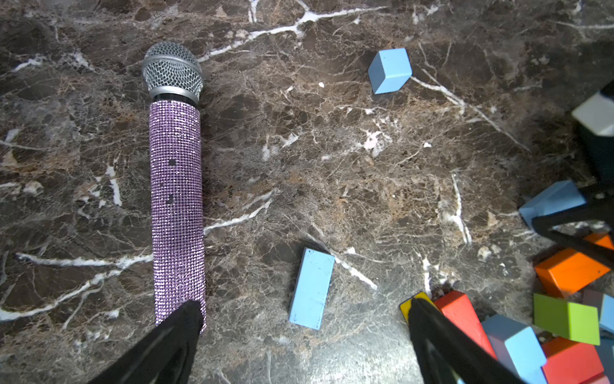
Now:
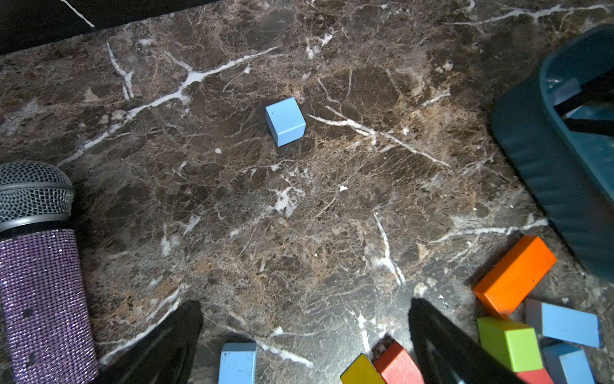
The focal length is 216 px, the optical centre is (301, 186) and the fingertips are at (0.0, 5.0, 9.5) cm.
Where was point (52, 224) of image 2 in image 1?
[191, 102]
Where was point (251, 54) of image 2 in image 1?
[362, 8]
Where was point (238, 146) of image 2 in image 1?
[339, 85]
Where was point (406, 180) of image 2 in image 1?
[486, 153]
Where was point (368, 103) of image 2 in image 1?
[462, 76]
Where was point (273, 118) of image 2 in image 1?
[383, 62]
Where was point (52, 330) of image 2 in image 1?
[185, 183]
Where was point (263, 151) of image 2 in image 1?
[360, 95]
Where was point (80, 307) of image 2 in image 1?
[199, 176]
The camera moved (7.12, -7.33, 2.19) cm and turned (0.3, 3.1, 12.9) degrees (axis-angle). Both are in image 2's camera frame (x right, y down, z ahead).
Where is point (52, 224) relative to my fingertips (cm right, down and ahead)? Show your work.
In image 1: (191, 102)
Lens distortion: small
With the camera's turn undone = (191, 102) rotated by (-0.3, -3.1, -12.9) degrees = (160, 129)
Shift in x = 160 − 52 = 108 px
Pixels from centre = 160 − 301 = -141 px
Depth = (focal length × move right − pixels from centre × move ahead) ÷ shift = (216 × 7.12 − (-141) × 2.19) ÷ 108 = (1537.92 − (-308.79)) ÷ 108 = 1846.71 ÷ 108 = 17.1 cm
Right of the camera = (x − centre x) × depth ÷ focal length = (52 − 301) × 17.1 ÷ 216 = -19.7 cm
Down from the camera = (y − centre y) × depth ÷ focal length = (224 − 186) × 17.1 ÷ 216 = 3.0 cm
Offset = (right, down, depth) − fingertips = (-19.7, 3.0, 17.1) − (0.0, 5.0, 9.5) = (-19.7, -2.0, 7.6) cm
Between the fingers? no
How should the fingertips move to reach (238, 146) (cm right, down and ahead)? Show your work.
In image 1: (339, 85)
Lens distortion: small
With the camera's turn undone = (339, 85) rotated by (-0.3, -3.1, -12.9) degrees = (304, 82)
Shift in x = 304 − 238 = 66 px
Pixels from centre = 304 − 301 = 3 px
Depth = (focal length × move right − pixels from centre × move ahead) ÷ shift = (216 × 7.12 − 3 × 2.19) ÷ 66 = (1537.92 − 6.57) ÷ 66 = 1531.35 ÷ 66 = 23.2 cm
Right of the camera ≈ -6.8 cm
Down from the camera ≈ -4.0 cm
Offset = (right, down, depth) − fingertips = (-6.8, -4.0, 23.2) − (0.0, 5.0, 9.5) = (-6.8, -9.0, 13.7) cm
Between the fingers? no
